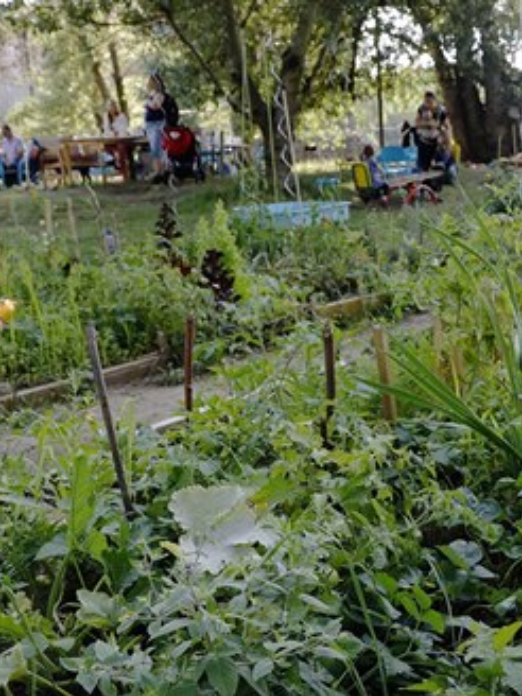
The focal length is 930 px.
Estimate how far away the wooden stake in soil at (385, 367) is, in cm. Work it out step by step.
Edge pixels: (376, 325), (391, 420)
Physical span ≈ 24.5 cm
Span in the image = sqrt((391 - 376)^2 + (420 - 325)^2) = 96 px
Depth = focal length * physical span / span in the image = 930 * 24.5 / 96 = 237.3 cm
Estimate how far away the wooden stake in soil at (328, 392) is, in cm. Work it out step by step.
Edge pixels: (329, 324), (328, 448)
Physical span ≈ 29.8 cm
Span in the image = sqrt((329 - 328)^2 + (448 - 324)^2) = 124 px
Depth = focal length * physical span / span in the image = 930 * 29.8 / 124 = 223.5 cm
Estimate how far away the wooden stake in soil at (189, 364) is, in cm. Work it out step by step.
Edge pixels: (189, 315), (188, 412)
Physical span ≈ 27.1 cm
Span in the image = sqrt((189 - 188)^2 + (412 - 315)^2) = 97 px
Depth = focal length * physical span / span in the image = 930 * 27.1 / 97 = 259.8 cm
